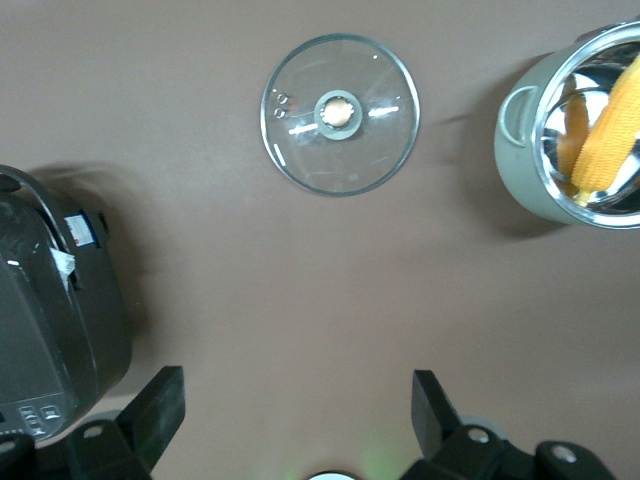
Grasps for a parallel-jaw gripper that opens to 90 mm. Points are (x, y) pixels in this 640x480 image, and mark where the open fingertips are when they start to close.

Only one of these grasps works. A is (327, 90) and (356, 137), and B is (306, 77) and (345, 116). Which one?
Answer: A

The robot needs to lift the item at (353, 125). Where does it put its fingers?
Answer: [[317, 96], [359, 136]]

